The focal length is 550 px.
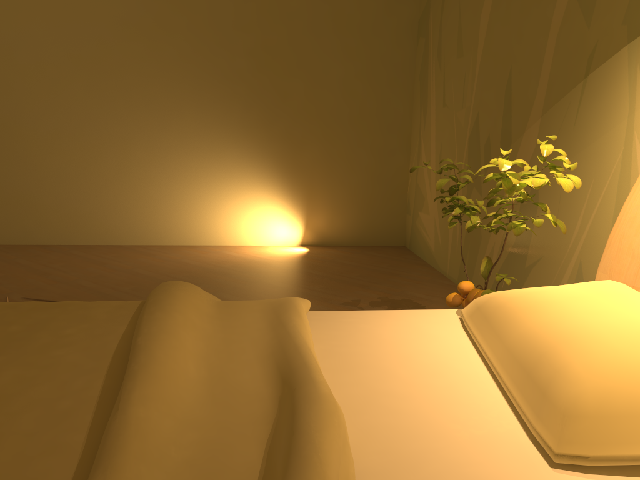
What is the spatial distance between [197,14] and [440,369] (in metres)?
3.63

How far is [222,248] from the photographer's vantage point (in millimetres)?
4378

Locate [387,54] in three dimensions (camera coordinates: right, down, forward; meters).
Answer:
(0.53, -1.46, 4.36)

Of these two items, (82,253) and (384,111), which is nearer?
(82,253)

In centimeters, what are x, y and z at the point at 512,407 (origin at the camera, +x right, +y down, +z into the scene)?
(40, 35, 115)

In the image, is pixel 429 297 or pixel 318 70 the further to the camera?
pixel 318 70

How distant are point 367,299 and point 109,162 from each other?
2.37 m

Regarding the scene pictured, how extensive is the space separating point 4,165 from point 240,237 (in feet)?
6.01

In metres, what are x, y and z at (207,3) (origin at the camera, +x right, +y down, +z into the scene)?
(-0.84, -1.76, 4.12)

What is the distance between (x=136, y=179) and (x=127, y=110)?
0.52m

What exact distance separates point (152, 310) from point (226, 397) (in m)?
0.39

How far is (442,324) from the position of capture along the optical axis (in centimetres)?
164

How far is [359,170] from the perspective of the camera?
14.8ft

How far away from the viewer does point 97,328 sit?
1.41 m

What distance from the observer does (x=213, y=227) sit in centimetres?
445

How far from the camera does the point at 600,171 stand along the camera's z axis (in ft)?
6.92

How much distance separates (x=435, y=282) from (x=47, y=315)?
254 centimetres

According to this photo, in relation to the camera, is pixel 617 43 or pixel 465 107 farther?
pixel 465 107

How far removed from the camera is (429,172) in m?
4.08

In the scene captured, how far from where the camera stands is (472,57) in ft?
10.9

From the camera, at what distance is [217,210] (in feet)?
14.5

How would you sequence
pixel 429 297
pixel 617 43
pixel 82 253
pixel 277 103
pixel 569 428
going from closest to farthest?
pixel 569 428 → pixel 617 43 → pixel 429 297 → pixel 82 253 → pixel 277 103

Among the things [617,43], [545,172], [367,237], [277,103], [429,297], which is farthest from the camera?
[367,237]
